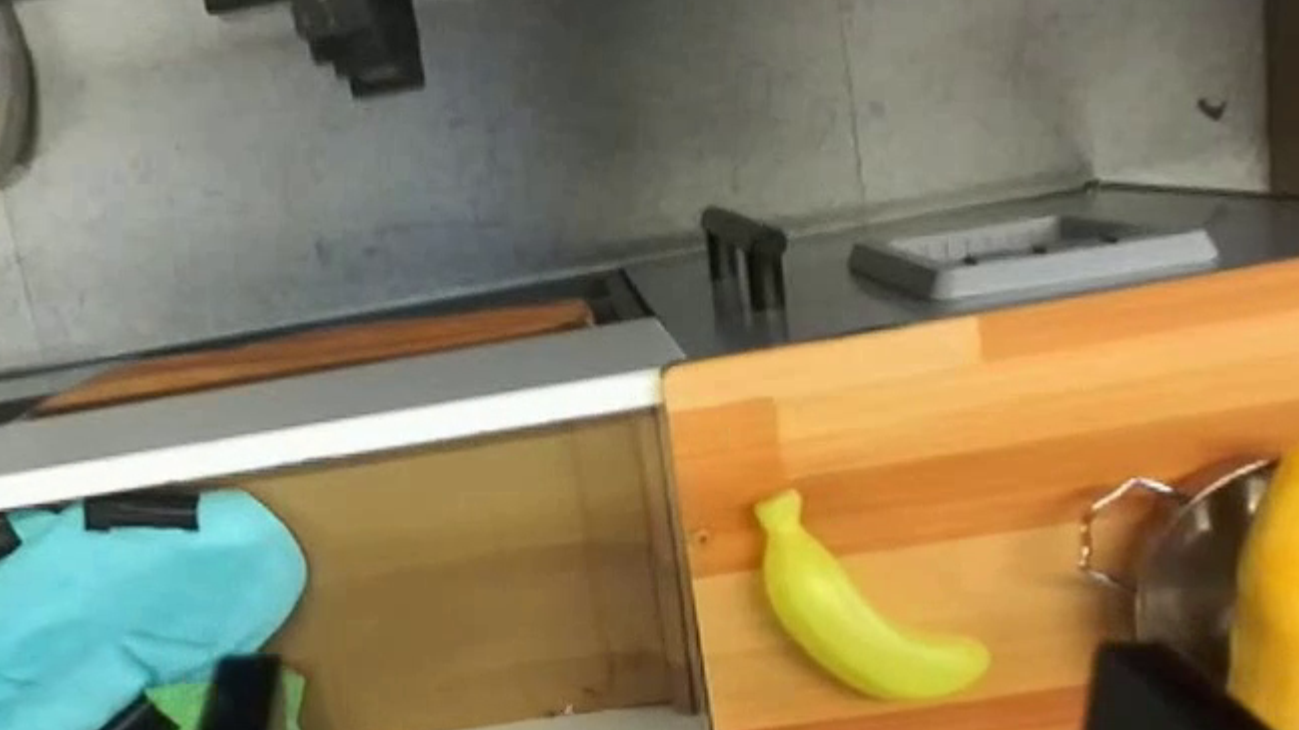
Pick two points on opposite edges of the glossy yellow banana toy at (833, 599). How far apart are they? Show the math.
Actual size ≈ 8.1 cm
Endpoints: (764, 542), (948, 694)
Size in pixels = sqrt((948 - 764)^2 + (694 - 542)^2) = 239 px
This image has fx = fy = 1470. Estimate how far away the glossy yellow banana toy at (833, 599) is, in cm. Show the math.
Distance from the camera = focal length * actual size / size in pixels = 1470 * 8.1 / 239 = 49.8 cm
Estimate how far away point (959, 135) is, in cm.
107.3
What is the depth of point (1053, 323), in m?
0.495
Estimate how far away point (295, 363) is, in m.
0.827
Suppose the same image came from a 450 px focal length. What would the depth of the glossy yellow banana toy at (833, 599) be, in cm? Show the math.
Distance from the camera = focal length * actual size / size in pixels = 450 * 8.1 / 239 = 15.3 cm
